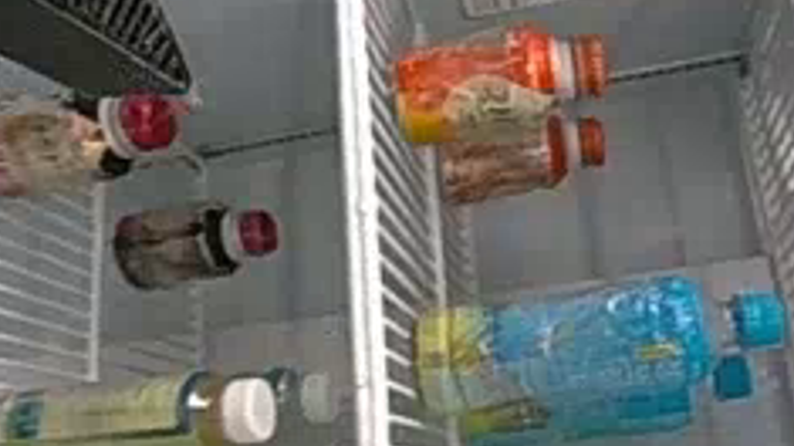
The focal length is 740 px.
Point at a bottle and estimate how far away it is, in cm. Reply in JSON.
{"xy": [184, 244], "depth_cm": 59.0}
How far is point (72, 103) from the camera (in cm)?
45.1
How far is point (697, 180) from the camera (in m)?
0.696
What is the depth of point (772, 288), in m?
0.651
